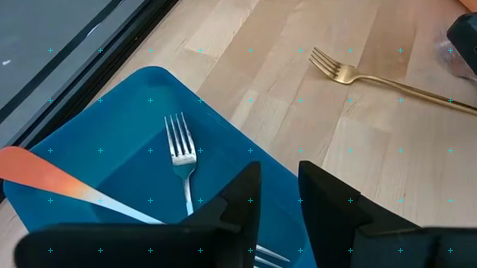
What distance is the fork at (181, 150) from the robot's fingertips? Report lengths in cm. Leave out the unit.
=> 14.4
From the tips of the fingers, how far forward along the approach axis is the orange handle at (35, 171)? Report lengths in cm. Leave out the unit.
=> 5.0
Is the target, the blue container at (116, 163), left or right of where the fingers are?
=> left
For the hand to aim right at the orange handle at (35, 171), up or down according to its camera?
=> down
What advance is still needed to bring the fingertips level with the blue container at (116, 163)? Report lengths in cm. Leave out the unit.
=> 10.9
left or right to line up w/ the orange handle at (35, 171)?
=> left
